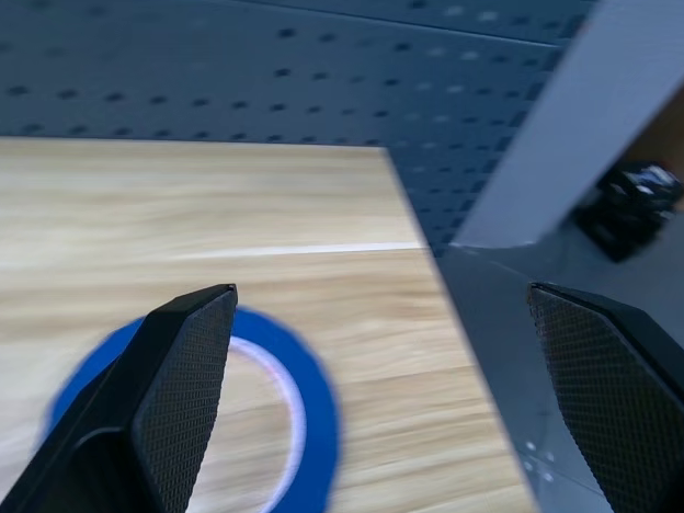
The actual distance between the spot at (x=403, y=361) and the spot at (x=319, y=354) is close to forty-five millimetres.
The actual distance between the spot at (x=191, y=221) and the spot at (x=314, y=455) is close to one hundred fifty millimetres.
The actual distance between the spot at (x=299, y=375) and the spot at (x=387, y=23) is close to two hundred thirty-eight millimetres.
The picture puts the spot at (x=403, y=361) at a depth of two hundred twenty-six millimetres.
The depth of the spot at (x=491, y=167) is four hundred seventy-three millimetres.
